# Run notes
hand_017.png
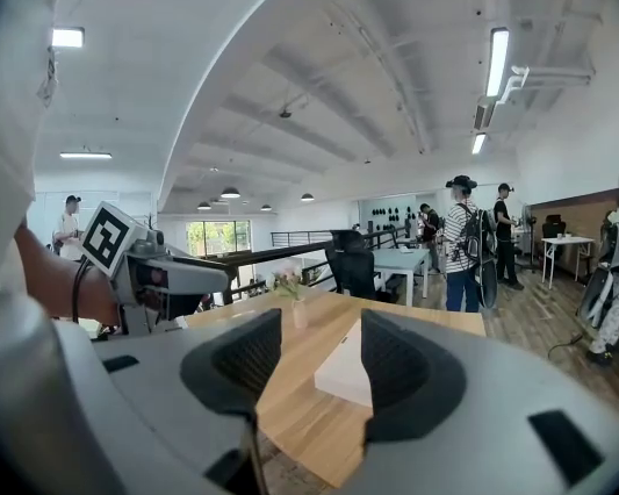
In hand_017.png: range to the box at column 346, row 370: 41.2 cm
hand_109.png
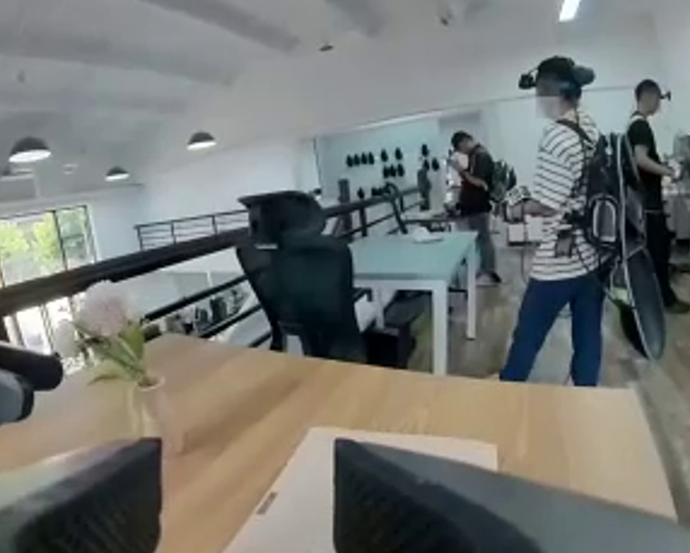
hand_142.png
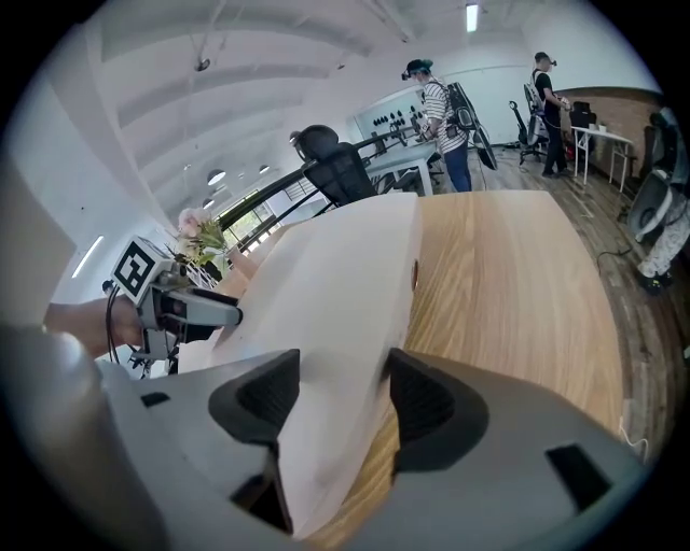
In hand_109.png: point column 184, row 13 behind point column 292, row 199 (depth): 233.0 cm
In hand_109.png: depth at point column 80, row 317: 42.8 cm
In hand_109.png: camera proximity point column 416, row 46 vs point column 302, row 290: point column 302, row 290
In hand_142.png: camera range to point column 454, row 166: 121.8 cm
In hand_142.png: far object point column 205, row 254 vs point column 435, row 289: point column 205, row 254
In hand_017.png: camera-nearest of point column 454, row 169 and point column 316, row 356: point column 316, row 356
